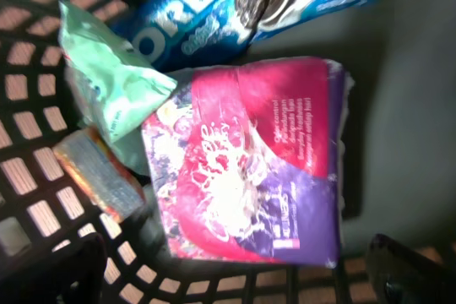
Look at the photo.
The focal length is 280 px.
**which way does the basket @ (19, 112) need to move to get to the green packet @ (124, 89)? left or right?**
Right.

**If the goal is to widen the gap to the green packet @ (124, 89), should the gripper travel up or down in the image?**
Down.

